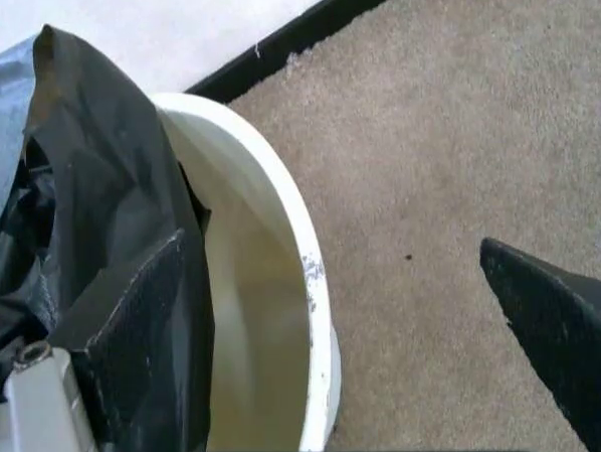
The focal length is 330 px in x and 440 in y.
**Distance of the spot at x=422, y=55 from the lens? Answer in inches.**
Approximately 19 inches

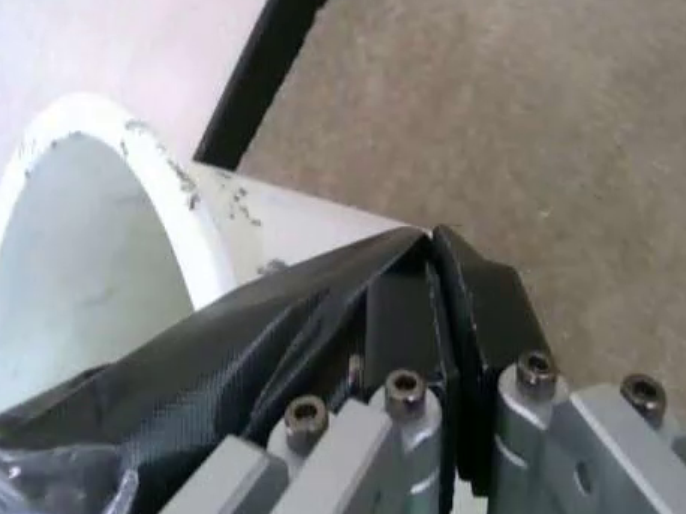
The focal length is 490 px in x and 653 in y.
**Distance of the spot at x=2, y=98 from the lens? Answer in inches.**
Approximately 16 inches

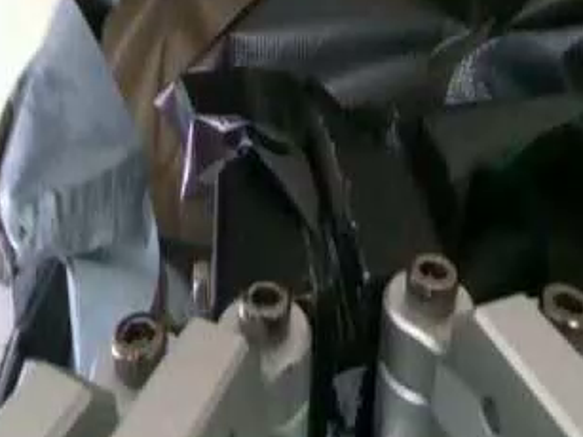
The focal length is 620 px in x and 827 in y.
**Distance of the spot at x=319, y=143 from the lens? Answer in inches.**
Approximately 5 inches

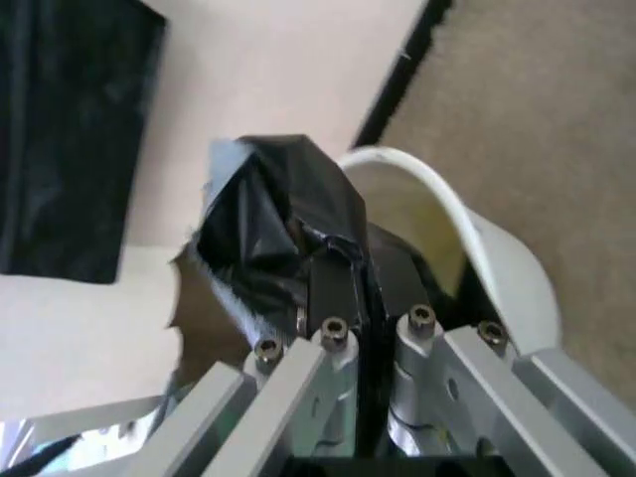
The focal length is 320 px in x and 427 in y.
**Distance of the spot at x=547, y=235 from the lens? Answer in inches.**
Approximately 16 inches

